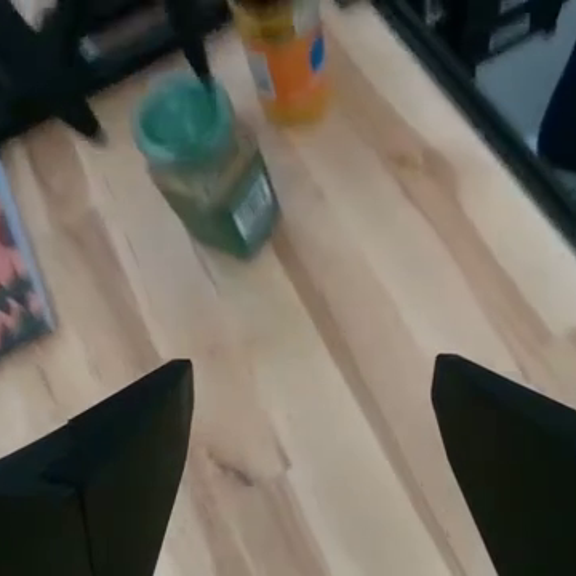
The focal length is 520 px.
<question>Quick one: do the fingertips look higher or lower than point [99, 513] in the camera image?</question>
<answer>higher</answer>
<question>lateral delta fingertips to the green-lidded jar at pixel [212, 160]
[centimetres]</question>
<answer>left: 3.6 cm</answer>
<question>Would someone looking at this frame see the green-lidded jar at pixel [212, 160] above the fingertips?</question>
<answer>yes</answer>
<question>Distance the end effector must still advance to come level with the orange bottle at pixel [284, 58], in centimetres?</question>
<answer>21.6 cm</answer>
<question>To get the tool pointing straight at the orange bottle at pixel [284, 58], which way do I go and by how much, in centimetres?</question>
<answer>left: 0.4 cm / up: 8.0 cm</answer>
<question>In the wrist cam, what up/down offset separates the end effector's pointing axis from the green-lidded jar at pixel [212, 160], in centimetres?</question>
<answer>up: 3.3 cm</answer>
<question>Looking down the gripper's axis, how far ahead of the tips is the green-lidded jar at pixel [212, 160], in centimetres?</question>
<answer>13.5 cm</answer>
